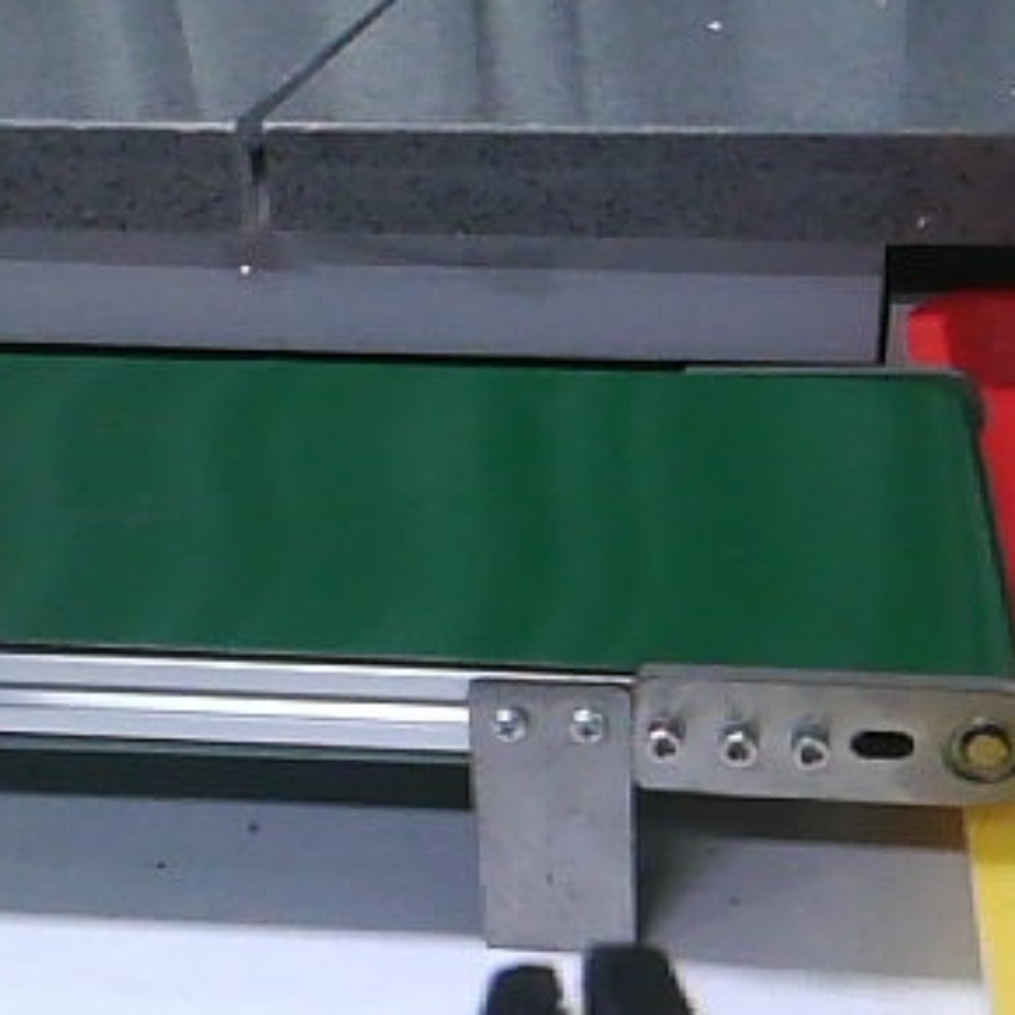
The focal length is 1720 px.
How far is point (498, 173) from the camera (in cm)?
59.5
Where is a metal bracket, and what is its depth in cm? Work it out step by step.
Pixel: (554, 785)
Edges: (476, 816), (630, 812)
Size in pixels = √((630 − 476)² + (816 − 812)²) = 154 px
True size ≈ 3.2 cm
Depth = focal length × true size / size in pixels = 1720 × 3.2 / 154 = 35.7 cm
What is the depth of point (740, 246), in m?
0.612
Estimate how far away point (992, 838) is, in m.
0.349
